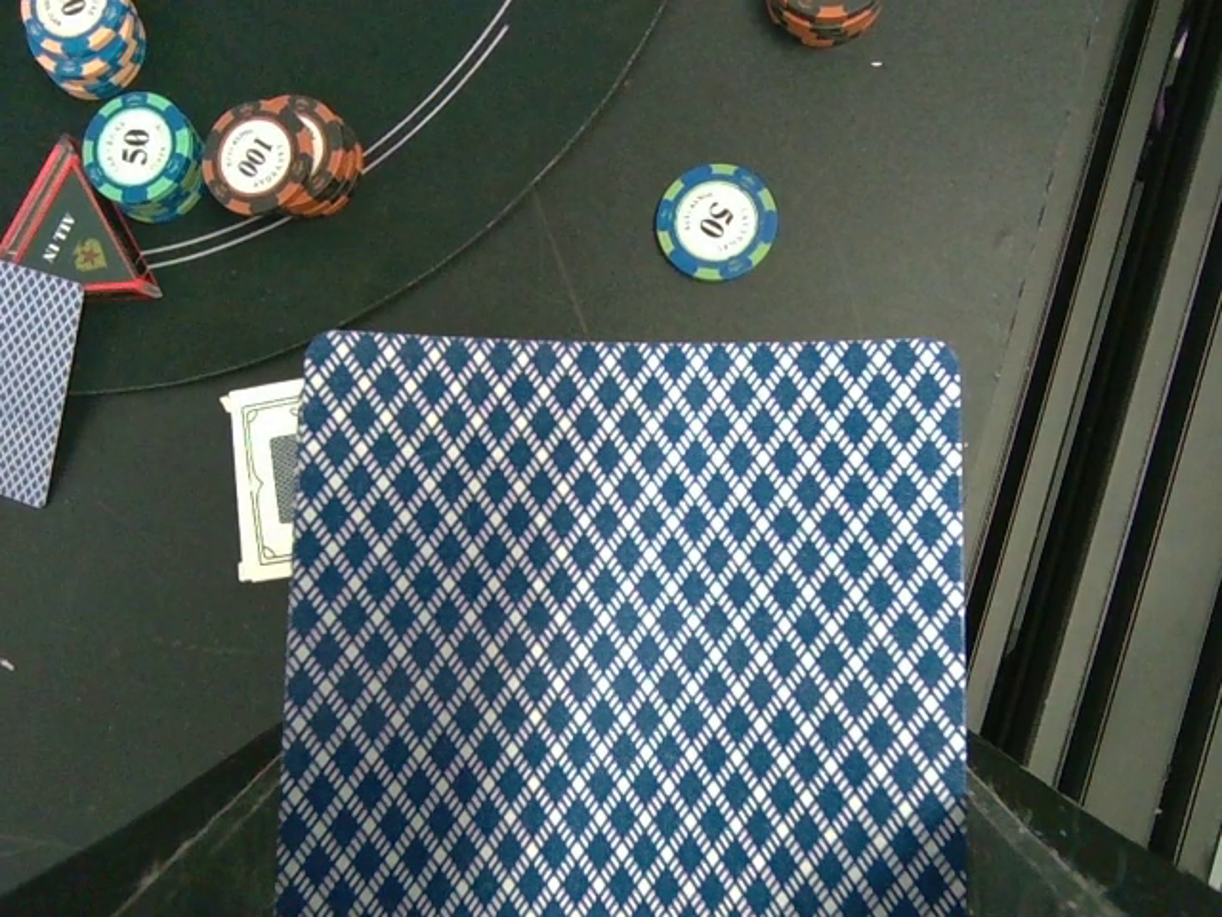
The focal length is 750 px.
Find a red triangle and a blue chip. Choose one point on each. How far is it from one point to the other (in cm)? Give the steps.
Red triangle: at (69, 234), depth: about 27.3 cm
Blue chip: at (718, 218), depth: about 25.2 cm
Difference in the image plane: about 23.6 cm
Depth difference = 27.3 - 25.2 = 2.1 cm
Total distance = sqrt(difference in the image plane^2 + depth difference^2) = sqrt(23.6^2 + 2.1^2) = 23.7 cm
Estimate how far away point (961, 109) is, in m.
0.25
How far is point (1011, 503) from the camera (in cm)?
24.1
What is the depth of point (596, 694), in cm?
6.7
